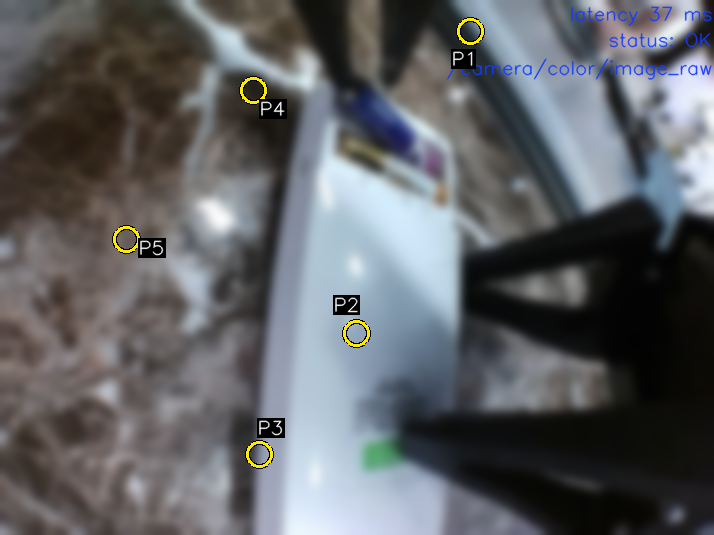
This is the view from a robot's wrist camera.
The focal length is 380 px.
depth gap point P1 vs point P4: 10.3 cm.
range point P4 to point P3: 9.4 cm.
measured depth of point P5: 7.0 cm.
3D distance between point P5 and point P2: 5.5 cm.
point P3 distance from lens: 7.5 cm.
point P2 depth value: 8.5 cm.
